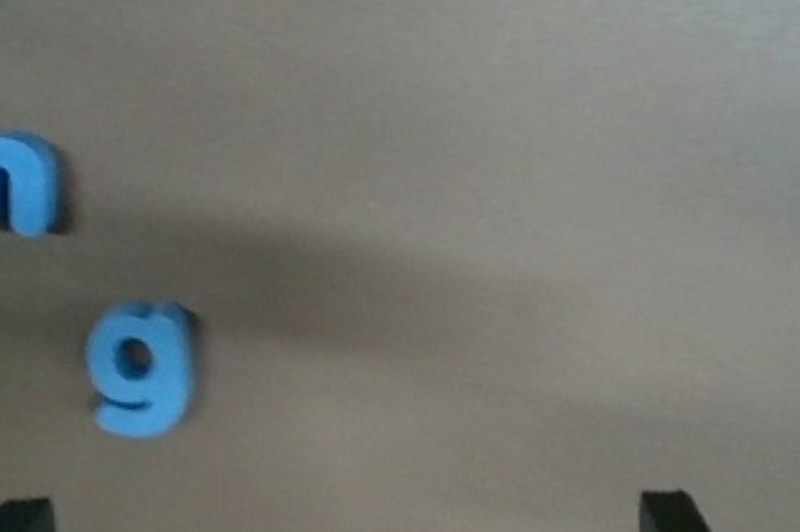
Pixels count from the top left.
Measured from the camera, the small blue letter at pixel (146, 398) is 0.246 m away.
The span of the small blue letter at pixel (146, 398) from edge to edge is 0.025 m.
